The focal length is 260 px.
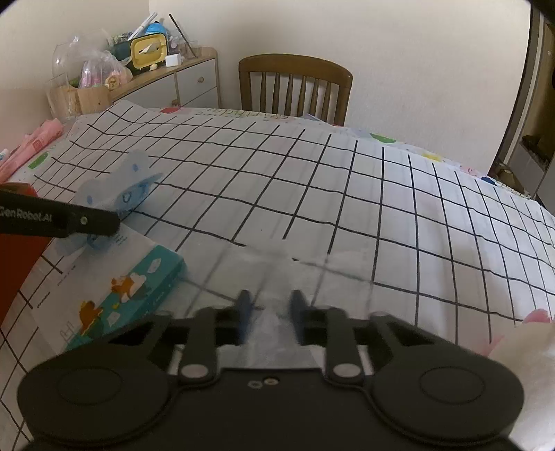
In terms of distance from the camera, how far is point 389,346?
0.064 meters

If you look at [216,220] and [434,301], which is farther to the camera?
[216,220]

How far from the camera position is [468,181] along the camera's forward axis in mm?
276

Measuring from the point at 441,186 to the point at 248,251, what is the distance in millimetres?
245

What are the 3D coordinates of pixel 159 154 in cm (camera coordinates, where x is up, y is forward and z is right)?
(10.8, 30.3, -14.8)

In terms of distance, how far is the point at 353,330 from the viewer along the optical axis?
0.080 metres

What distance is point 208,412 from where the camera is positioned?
0.043 m

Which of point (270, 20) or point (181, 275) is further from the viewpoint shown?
point (270, 20)

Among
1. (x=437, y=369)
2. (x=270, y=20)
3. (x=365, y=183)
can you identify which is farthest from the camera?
(x=270, y=20)

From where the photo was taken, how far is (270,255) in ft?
0.640

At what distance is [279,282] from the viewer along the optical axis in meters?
0.179

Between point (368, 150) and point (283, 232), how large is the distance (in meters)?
0.189

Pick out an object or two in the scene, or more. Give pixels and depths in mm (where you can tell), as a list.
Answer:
- clear plastic bag (278, 271)
- cluttered dresser (180, 76): 712 mm
- teal picture box (139, 288): 149 mm
- pale plush toy (520, 343)

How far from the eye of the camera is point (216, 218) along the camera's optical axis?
223mm

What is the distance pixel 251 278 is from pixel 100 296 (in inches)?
4.23

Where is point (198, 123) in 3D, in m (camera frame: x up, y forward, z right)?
(0.177, 0.364, -0.117)

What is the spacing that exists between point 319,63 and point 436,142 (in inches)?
22.63

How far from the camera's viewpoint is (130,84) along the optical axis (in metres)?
0.571
